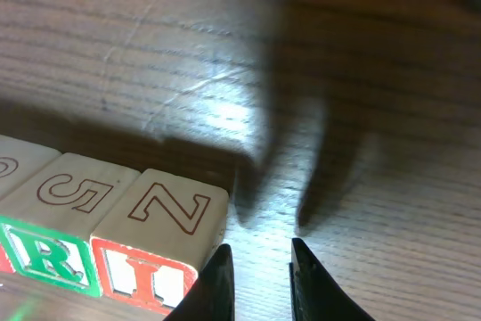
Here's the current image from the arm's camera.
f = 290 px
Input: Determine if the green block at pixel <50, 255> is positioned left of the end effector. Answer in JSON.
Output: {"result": true}
